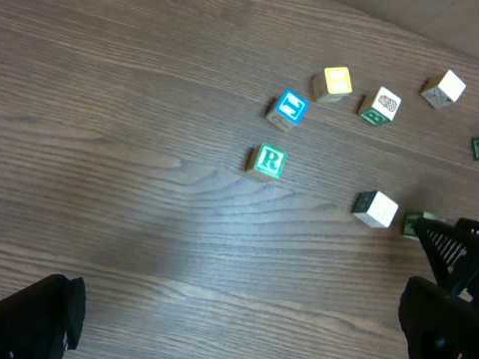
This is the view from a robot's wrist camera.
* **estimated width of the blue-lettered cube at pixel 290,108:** 0.032 metres
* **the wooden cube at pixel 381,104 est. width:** 0.040 metres
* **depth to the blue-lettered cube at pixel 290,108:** 0.345 metres
